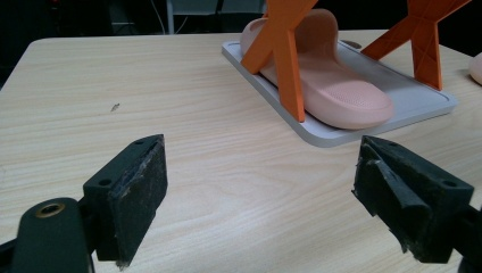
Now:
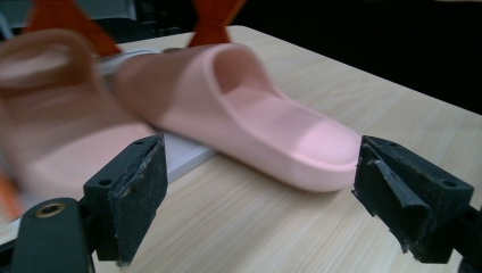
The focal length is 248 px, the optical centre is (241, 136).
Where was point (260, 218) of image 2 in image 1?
[468, 173]
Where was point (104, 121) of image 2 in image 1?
[348, 76]
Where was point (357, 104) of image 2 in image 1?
out of view
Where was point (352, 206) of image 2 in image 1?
out of view
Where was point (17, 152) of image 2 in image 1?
[307, 81]
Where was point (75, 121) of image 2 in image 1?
[329, 72]
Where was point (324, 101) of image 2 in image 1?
out of view
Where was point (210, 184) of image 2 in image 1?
[417, 141]
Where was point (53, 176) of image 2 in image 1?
[337, 99]
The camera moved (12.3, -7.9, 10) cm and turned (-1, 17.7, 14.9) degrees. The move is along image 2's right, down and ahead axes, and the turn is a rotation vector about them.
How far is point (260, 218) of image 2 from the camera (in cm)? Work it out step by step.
Same point in image 1: (468, 173)
Lens distortion: small
With the camera's turn undone = (468, 173) rotated by (1, -17.7, -14.9) degrees = (357, 122)
Disparity in x = 357 − 260 = 97 px
Pixels from centre = 357 − 241 = 116 px
Depth = (focal length × move right − pixels from centre × move ahead) ÷ disparity = (248 × 12.3 − 116 × 10) ÷ 97 = (3050.4 − 1160) ÷ 97 = 1890.4 ÷ 97 = 19.5 cm
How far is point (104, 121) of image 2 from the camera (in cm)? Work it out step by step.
Same point in image 1: (348, 76)
Lens distortion: small
With the camera's turn undone = (348, 76) rotated by (1, -17.7, -14.9) degrees = (249, 61)
Disparity in x = 249 − 104 = 145 px
Pixels from centre = 249 − 241 = 8 px
Depth = (focal length × move right − pixels from centre × move ahead) ÷ disparity = (248 × 12.3 − 8 × 10) ÷ 145 = (3050.4 − 80) ÷ 145 = 2970.4 ÷ 145 = 20.5 cm
